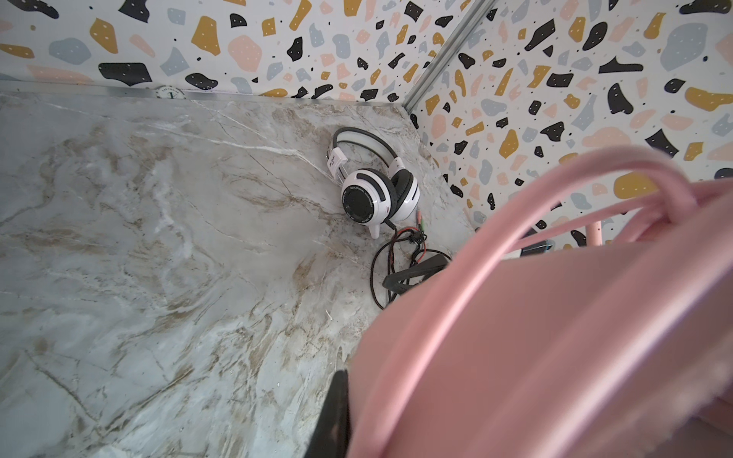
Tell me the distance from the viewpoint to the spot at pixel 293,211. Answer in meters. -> 0.440 meters
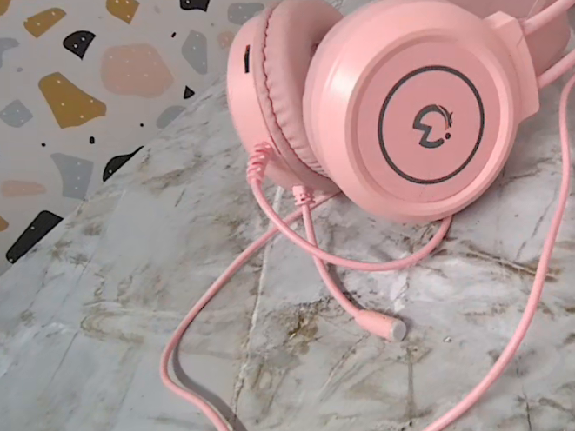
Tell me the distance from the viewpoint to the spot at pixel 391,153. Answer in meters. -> 0.265 meters
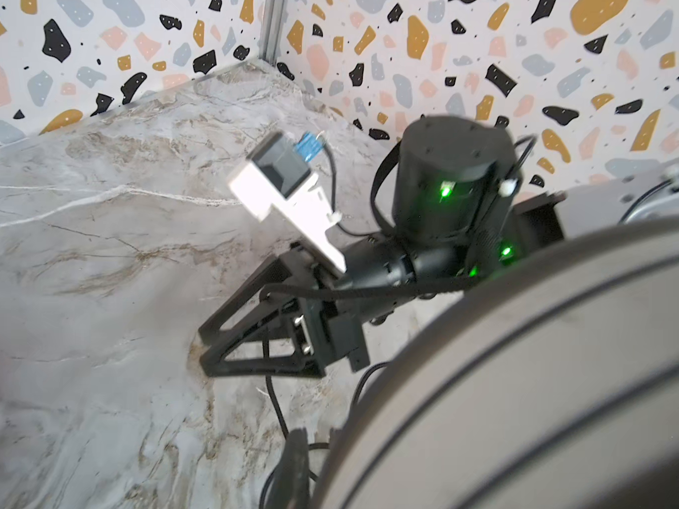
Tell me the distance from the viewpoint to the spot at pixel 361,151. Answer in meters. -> 0.625 meters
